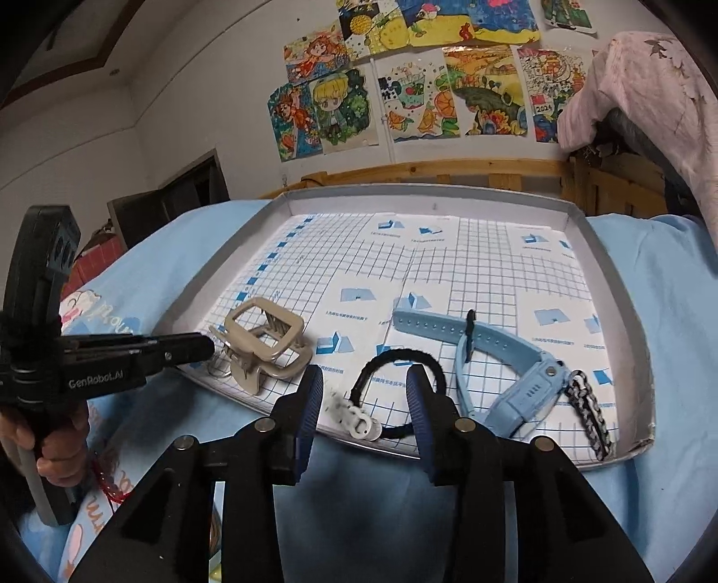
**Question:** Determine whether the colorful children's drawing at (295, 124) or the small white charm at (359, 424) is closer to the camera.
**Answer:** small white charm

